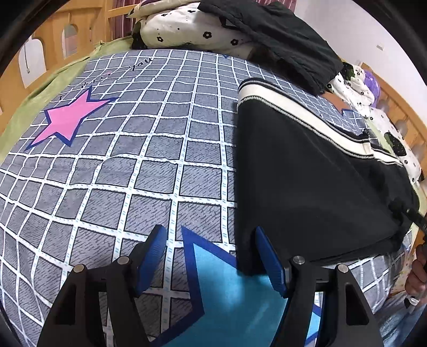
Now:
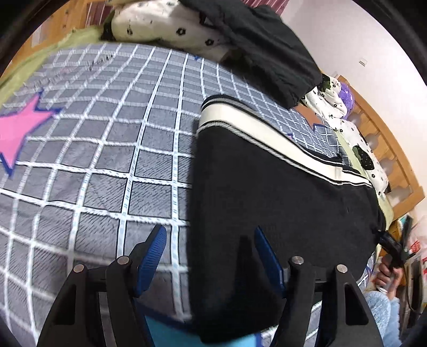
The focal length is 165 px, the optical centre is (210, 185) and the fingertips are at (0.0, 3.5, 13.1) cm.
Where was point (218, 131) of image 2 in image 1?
[255, 105]
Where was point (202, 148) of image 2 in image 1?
[243, 115]
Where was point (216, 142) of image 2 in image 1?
[254, 113]
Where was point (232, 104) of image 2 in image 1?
[264, 85]
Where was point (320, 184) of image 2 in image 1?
[351, 161]
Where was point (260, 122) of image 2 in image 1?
[290, 100]
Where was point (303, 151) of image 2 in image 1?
[330, 127]
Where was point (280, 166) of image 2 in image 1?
[310, 136]
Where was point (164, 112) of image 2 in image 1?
[207, 96]
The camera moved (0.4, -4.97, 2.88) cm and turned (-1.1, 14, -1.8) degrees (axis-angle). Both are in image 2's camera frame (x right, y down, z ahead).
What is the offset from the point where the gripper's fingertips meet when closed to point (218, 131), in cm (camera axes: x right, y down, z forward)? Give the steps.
Same point in image 1: (255, 105)
Lens distortion: too large to triangulate
Depth ≈ 15.7 cm
Right of the camera ≈ 0.8 cm
Down from the camera ≈ -5.3 cm
From the fingertips = (right, down, depth) − fingertips = (0.8, -5.3, 15.7) − (0.0, 3.5, 13.1) = (0.8, -8.8, 2.6) cm
If I closed now, would that point be between the fingertips? no
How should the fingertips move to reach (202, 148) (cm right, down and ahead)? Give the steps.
Same point in image 1: (243, 115)
Lens distortion: too large to triangulate
Depth ≈ 15.2 cm
Right of the camera = (x − centre x) × depth ÷ focal length = (202 − 210) × 15.2 ÷ 165 = -0.7 cm
Down from the camera = (y − centre y) × depth ÷ focal length = (148 − 185) × 15.2 ÷ 165 = -3.4 cm
From the fingertips = (right, down, depth) − fingertips = (-0.7, -3.4, 15.2) − (0.0, 3.5, 13.1) = (-0.7, -6.9, 2.1) cm
If I closed now, would that point be between the fingertips? no
